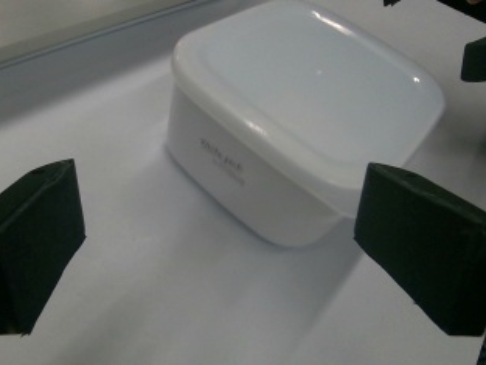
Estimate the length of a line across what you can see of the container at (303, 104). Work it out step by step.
Actual size ≈ 12.7 cm
Edge pixels: (212, 197), (354, 27)
Apparent size = √((354 − 212)² + (197 − 27)²) = 222 px
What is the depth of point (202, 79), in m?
0.143
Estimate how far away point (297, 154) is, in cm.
13.0
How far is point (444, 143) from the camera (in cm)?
26.2
